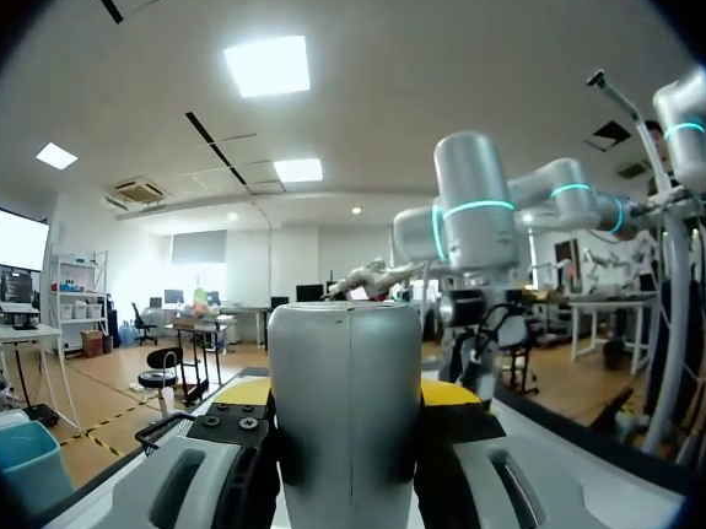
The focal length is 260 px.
the point at column 243, row 179 vs the point at column 478, row 333 closest ... The point at column 478, row 333.
distance from camera to the point at column 432, row 127 ... 2.36 m.
the point at column 176, row 275 depth from viewpoint ... 4.56 m.
the point at column 206, row 306 vs the point at column 127, row 274 nearer camera ... The point at column 206, row 306.
the point at column 186, row 127 distance from lens ... 1.91 m.
distance from the point at column 176, row 275 to the point at column 186, row 127 ... 3.72 m.
